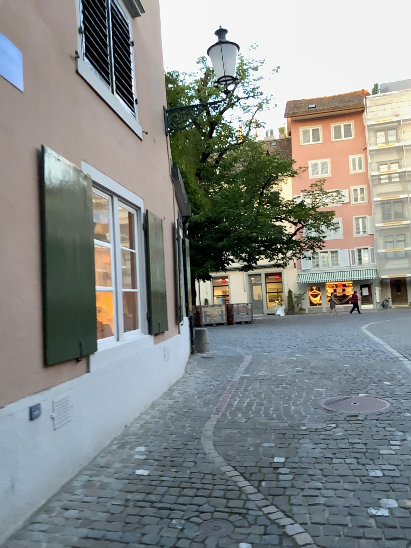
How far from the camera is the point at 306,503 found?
9.06 feet

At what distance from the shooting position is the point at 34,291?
9.25ft

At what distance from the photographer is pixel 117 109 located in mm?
4812

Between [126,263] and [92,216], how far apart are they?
1051 mm

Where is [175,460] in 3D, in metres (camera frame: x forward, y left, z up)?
(3.49, 0.22, -1.47)

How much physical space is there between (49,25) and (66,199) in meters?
1.29

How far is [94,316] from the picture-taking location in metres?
3.89

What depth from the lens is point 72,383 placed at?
3.33m

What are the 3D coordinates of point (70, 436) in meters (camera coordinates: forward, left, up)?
(3.22, 0.95, -1.19)

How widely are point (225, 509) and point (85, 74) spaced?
142 inches

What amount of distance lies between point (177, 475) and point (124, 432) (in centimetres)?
108

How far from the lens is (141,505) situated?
110 inches

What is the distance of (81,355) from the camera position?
349 cm

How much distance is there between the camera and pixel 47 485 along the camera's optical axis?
9.43ft

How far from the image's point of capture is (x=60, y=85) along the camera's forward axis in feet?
11.4

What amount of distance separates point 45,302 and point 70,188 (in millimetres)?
960

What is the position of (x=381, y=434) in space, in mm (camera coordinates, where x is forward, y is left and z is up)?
(3826, -1478, -1395)

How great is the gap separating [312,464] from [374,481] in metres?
0.46
